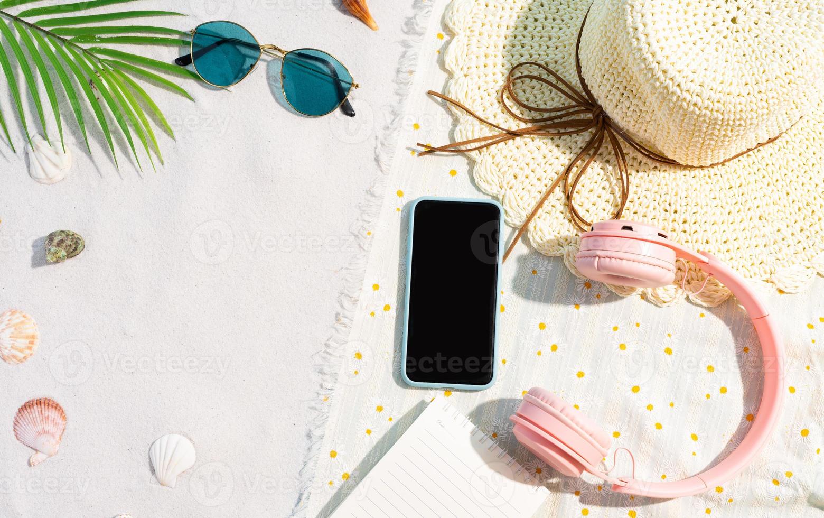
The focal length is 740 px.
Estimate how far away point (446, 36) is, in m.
0.61
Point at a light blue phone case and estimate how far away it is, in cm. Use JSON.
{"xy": [410, 280], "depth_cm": 59.8}
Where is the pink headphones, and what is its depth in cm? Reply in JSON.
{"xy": [593, 442], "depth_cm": 52.8}
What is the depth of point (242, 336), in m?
0.61
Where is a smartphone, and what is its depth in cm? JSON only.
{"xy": [451, 293], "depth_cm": 59.4}
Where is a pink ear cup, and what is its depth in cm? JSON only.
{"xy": [559, 433], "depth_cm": 52.4}
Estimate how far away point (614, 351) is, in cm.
59.5
